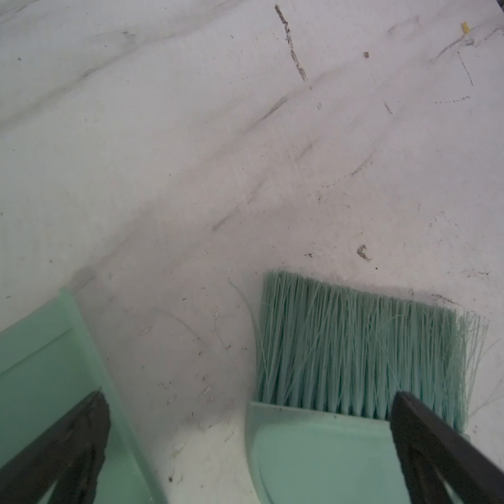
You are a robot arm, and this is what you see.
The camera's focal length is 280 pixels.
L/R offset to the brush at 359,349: 6.1 cm right
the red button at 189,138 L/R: not in the image
